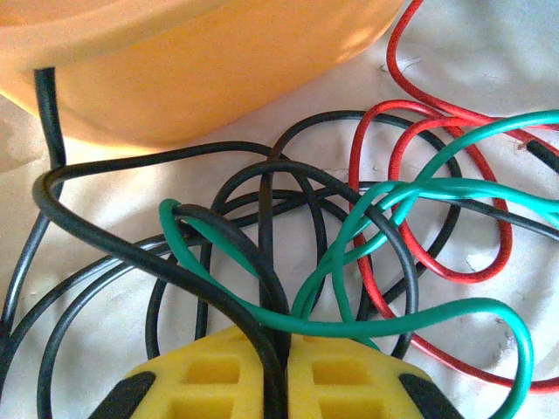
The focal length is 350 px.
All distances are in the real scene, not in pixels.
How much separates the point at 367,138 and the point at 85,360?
0.382 ft

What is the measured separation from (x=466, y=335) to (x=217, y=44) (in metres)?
0.11

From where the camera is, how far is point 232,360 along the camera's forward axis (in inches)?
2.76

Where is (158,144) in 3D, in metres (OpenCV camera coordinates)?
(-0.039, -0.023, 0.116)

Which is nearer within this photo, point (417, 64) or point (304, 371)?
point (304, 371)

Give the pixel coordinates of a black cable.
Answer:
(113, 243)

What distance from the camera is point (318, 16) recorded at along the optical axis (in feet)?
0.31

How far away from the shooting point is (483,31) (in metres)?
0.14

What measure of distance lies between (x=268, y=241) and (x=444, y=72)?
0.346 feet

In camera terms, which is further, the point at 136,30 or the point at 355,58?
the point at 355,58

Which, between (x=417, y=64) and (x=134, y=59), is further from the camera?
(x=417, y=64)

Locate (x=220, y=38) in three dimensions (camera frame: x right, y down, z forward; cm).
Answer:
(-1.3, -4.2, 8.3)

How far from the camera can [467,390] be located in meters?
0.10

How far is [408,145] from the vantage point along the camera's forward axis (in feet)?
0.40

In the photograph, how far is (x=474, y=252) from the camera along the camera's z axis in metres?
0.11

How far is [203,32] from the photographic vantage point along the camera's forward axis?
0.08 meters

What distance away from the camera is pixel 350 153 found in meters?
0.11
